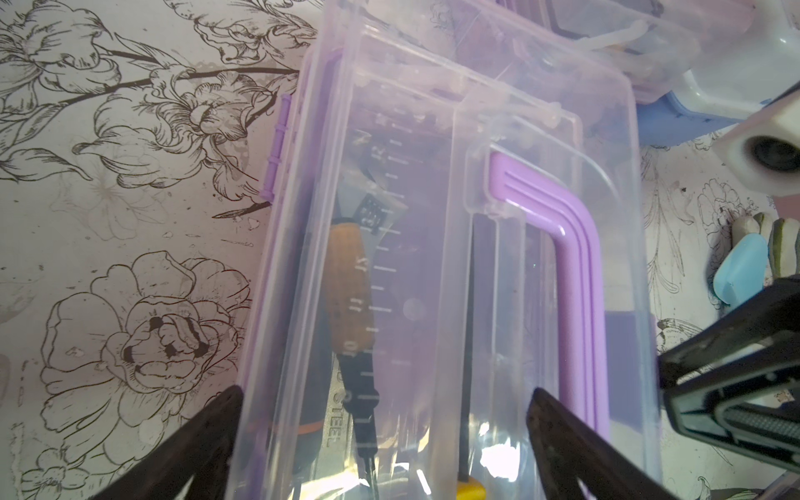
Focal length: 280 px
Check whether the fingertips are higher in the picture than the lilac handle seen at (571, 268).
No
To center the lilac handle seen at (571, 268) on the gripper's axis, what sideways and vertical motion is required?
Right: 6.5 centimetres and up: 3.7 centimetres
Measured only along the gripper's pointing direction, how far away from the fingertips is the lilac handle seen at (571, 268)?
2.2 centimetres
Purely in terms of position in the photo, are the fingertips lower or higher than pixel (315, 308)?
Lower
